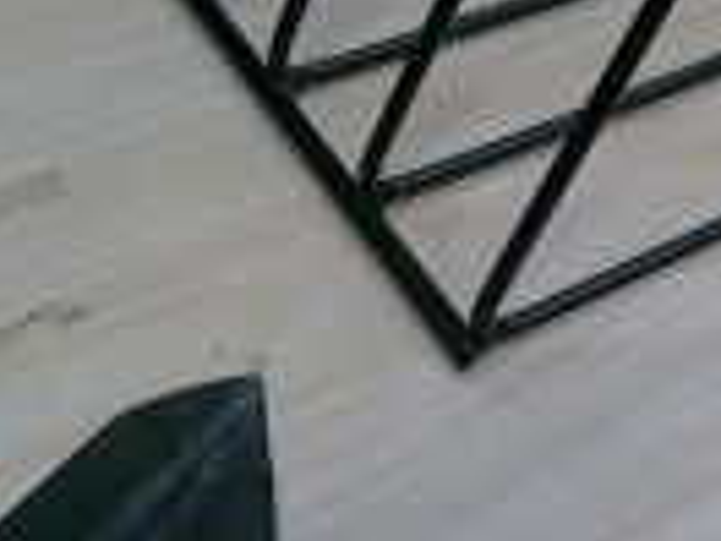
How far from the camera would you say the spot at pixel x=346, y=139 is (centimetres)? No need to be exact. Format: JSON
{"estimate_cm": 21}
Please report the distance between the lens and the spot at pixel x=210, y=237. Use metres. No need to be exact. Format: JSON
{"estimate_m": 0.20}
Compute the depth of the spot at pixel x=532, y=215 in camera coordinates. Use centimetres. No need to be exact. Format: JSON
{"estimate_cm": 16}
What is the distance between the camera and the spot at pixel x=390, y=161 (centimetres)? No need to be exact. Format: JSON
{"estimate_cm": 21}
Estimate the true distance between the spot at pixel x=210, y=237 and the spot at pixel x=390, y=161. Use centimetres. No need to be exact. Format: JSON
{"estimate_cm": 3}
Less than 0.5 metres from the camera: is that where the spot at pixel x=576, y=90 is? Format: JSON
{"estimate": true}
